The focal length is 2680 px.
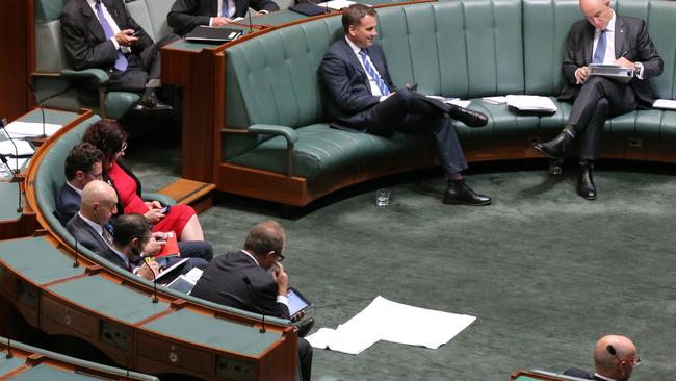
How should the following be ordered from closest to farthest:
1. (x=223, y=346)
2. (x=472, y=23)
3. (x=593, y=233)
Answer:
(x=223, y=346) < (x=593, y=233) < (x=472, y=23)

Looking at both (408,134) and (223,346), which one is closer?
(223,346)

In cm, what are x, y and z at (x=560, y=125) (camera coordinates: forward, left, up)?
(1697, -141, 41)

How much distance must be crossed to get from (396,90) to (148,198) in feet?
10.9

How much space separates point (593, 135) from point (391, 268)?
3154 millimetres

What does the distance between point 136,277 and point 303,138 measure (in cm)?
563

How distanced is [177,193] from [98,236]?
4.29 m

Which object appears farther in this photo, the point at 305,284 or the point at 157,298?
the point at 305,284

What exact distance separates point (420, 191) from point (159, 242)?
181 inches

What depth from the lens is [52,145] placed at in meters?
12.7

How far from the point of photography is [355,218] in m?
15.3

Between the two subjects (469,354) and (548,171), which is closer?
(469,354)

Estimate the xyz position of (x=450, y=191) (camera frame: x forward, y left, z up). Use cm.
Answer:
(1593, -67, 0)

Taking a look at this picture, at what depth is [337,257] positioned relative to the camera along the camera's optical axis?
553 inches

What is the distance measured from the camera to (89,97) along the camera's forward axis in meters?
16.6

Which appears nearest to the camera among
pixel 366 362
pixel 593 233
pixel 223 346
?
pixel 223 346

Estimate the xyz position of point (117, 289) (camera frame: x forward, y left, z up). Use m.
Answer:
(9.72, 0.80, -0.36)

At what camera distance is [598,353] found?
930cm

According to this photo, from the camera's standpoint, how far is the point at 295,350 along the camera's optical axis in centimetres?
912

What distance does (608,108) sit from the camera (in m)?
16.9

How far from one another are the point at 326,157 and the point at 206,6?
3018 millimetres

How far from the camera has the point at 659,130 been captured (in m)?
16.9

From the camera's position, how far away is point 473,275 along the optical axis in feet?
44.9
